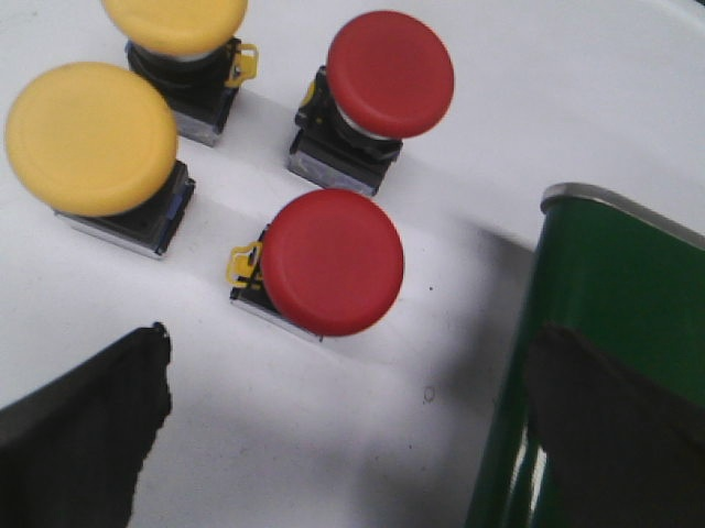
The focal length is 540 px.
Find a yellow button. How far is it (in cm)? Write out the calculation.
Position in the image: (91, 140)
Edges: (91, 63), (91, 215)
Span in pixels = 215 - 63 = 152 px
Actual span ≈ 3.8 cm
Depth = focal length · actual span / span in pixels = 540 · 3.8 / 152 = 13.5 cm
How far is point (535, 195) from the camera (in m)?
0.25
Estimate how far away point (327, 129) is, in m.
0.19
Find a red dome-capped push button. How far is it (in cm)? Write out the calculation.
Position in the image: (390, 68)
Edges: (343, 27), (437, 121)
Span in pixels = √((437 - 343)² + (121 - 27)²) = 133 px
Actual span ≈ 3.8 cm
Depth = focal length · actual span / span in pixels = 540 · 3.8 / 133 = 15.4 cm
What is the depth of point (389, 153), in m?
0.18
